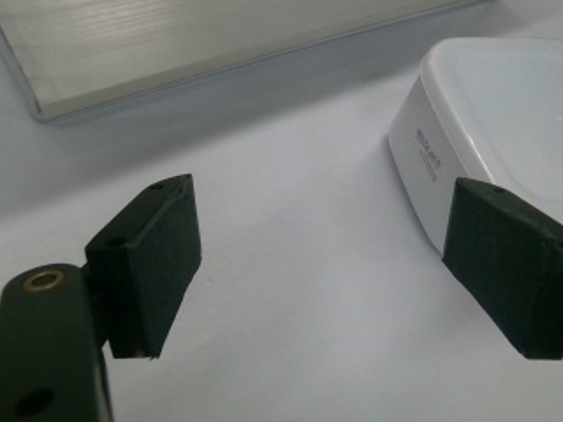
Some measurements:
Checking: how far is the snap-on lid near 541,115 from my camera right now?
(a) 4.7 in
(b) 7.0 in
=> b
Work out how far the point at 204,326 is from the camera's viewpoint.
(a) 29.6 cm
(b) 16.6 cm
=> b
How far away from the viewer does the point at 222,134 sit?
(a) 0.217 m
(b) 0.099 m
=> a
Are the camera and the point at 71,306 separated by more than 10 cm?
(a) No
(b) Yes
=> a
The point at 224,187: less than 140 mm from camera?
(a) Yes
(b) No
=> b
